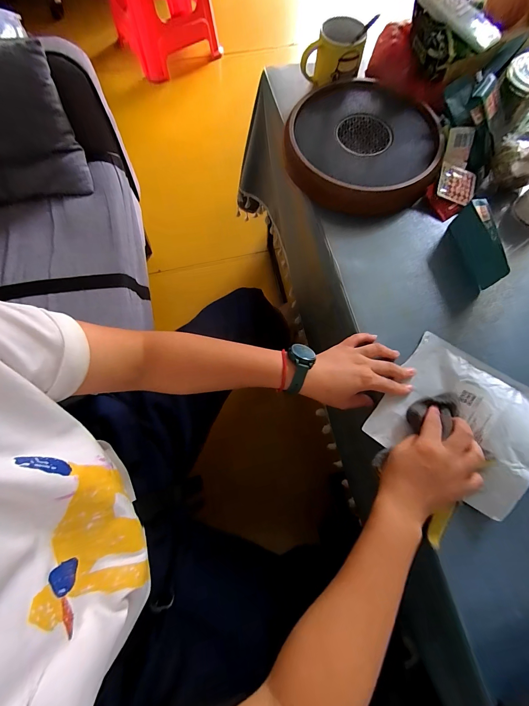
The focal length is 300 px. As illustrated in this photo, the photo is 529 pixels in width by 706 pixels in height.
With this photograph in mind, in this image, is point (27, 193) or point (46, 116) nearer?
point (46, 116)

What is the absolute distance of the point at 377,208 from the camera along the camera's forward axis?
1.617 ft

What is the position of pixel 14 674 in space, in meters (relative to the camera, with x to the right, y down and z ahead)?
(-0.147, 0.188, 0.174)

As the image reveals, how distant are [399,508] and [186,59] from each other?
2.083 metres

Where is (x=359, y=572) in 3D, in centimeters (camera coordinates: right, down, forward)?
(9.5, 22.0, 29.7)

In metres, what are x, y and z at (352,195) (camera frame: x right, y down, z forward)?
(0.143, -0.257, 0.482)

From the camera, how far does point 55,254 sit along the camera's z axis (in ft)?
2.381

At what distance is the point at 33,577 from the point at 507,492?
464 millimetres

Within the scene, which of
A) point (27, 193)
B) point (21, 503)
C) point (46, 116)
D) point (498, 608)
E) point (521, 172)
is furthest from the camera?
point (27, 193)

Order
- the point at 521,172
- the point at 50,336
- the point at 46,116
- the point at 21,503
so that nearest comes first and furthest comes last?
the point at 21,503 < the point at 50,336 < the point at 521,172 < the point at 46,116

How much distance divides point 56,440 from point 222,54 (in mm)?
1971

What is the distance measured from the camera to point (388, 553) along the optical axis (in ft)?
0.974

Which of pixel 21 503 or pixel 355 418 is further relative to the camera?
pixel 355 418

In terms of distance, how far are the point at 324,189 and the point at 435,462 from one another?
1.428ft

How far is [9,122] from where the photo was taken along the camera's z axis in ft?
2.122

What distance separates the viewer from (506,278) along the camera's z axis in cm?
47.0

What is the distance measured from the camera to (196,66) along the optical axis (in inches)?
59.77

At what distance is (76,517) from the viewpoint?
0.256m

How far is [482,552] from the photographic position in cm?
42.7

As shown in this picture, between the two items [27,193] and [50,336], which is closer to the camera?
[50,336]

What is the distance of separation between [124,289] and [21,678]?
65.9cm

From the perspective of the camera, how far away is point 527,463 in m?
0.341

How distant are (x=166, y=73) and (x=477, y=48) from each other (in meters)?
1.492
